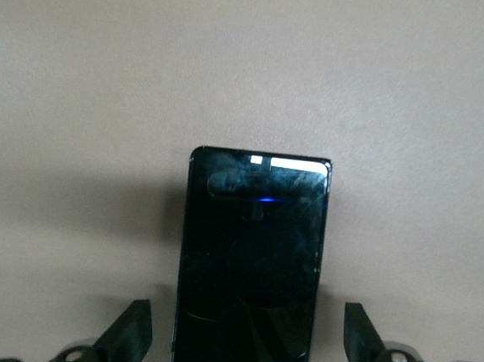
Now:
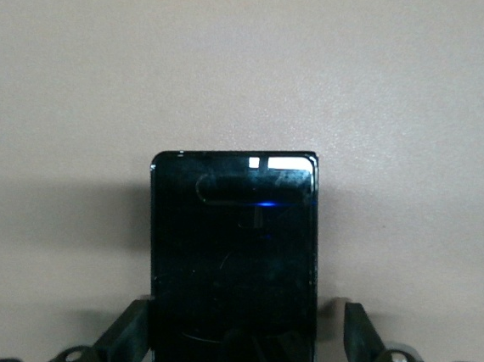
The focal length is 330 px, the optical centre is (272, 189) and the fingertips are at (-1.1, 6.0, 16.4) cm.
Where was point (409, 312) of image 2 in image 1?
[397, 303]
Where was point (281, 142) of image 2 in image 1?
[301, 147]
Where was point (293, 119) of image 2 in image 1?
[313, 129]
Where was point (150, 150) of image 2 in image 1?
[189, 143]
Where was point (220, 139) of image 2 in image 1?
[250, 140]
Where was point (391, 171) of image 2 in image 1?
[391, 182]
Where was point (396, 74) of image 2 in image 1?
[404, 100]
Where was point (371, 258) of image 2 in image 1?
[367, 254]
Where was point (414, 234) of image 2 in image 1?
[406, 237]
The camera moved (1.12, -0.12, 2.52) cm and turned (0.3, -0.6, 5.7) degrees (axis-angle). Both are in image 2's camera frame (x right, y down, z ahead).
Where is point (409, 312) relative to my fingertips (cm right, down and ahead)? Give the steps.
In image 1: (397, 303)
Lens distortion: small
With the camera's turn undone = (397, 303) rotated by (-0.3, 0.6, -5.7) degrees = (412, 292)
Parallax in y = 292 − 312 = -20 px
Pixels from centre = 292 − 189 = 103 px
Depth = (focal length × move down − pixels from centre × move ahead) ÷ parallax = (330 × (-0.12) − 103 × 2.52) ÷ (-20) = (-39.6 − 259.56) ÷ (-20) = -299.16 ÷ (-20) = 15.0 cm
Right of the camera = (x − centre x) × depth ÷ focal length = (409 − 272) × 15.0 ÷ 330 = 6.2 cm
Down from the camera = (y − centre y) × depth ÷ focal length = (312 − 189) × 15.0 ÷ 330 = 5.6 cm
Offset = (right, down, depth) − fingertips = (6.2, 5.6, 15.0) − (-1.1, 6.0, 16.4) = (7.3, -0.4, -1.4) cm
Between the fingers? no
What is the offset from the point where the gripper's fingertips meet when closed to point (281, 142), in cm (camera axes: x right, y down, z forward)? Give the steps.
In image 1: (301, 147)
Lens distortion: small
With the camera's turn undone = (301, 147) rotated by (-0.3, 0.6, -5.7) degrees = (300, 146)
Parallax in x = 300 − 281 = 19 px
Pixels from centre = 300 − 272 = 28 px
Depth = (focal length × move right − pixels from centre × move ahead) ÷ parallax = (330 × 1.12 − 28 × 2.52) ÷ 19 = (369.6 − 70.56) ÷ 19 = 299.04 ÷ 19 = 15.7 cm
Right of the camera = (x − centre x) × depth ÷ focal length = (281 − 272) × 15.7 ÷ 330 = 0.4 cm
Down from the camera = (y − centre y) × depth ÷ focal length = (142 − 189) × 15.7 ÷ 330 = -2.2 cm
Offset = (right, down, depth) − fingertips = (0.4, -2.2, 15.7) − (-1.1, 6.0, 16.4) = (1.5, -8.2, -0.7) cm
Between the fingers? no
